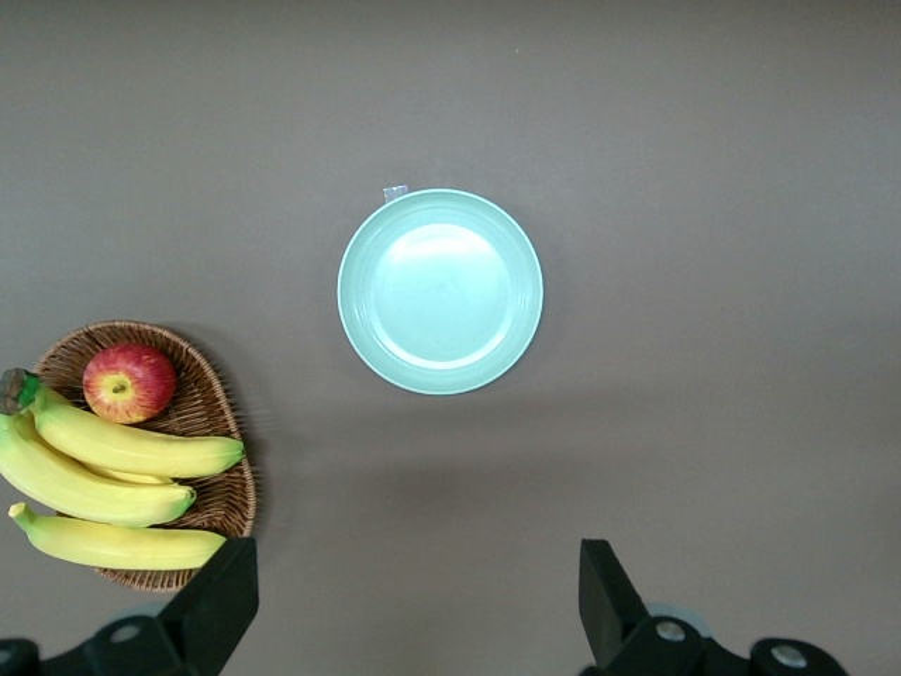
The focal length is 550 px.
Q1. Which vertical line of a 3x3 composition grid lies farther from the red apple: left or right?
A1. right

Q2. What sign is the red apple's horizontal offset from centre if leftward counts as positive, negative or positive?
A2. positive

